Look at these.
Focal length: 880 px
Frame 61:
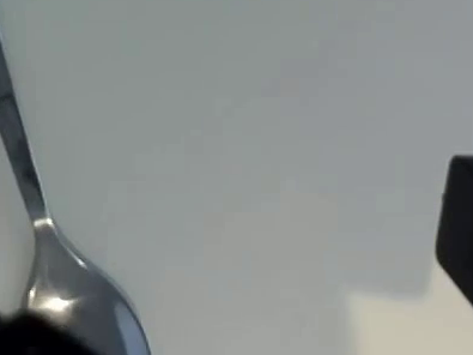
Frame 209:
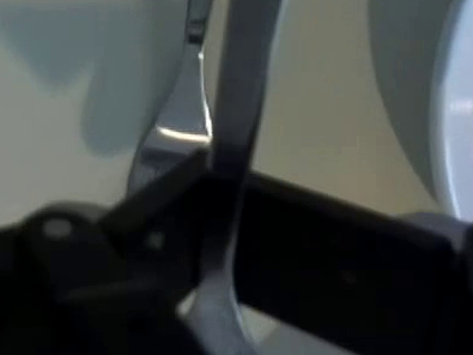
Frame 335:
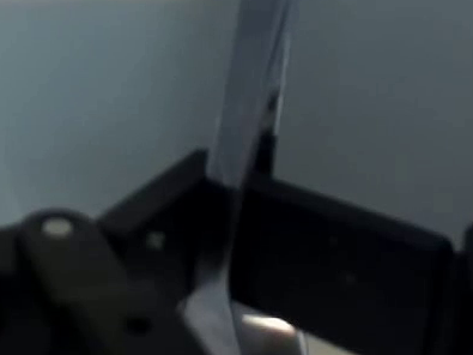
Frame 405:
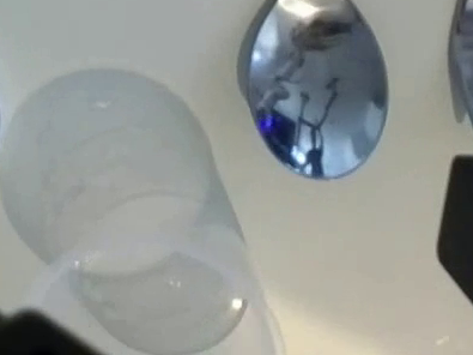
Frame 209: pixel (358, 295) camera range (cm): 11.5
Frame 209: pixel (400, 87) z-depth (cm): 28.6
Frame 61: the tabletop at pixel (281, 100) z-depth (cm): 27.6
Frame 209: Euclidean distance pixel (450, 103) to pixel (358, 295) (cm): 12.8
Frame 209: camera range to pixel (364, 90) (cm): 28.7
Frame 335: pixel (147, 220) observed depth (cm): 13.1
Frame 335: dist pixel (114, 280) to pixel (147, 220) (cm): 2.1
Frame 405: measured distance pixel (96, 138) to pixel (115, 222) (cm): 2.9
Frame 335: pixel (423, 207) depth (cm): 18.0
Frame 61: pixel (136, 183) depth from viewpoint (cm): 27.3
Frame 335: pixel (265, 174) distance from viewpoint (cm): 16.0
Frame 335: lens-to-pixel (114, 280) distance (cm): 11.1
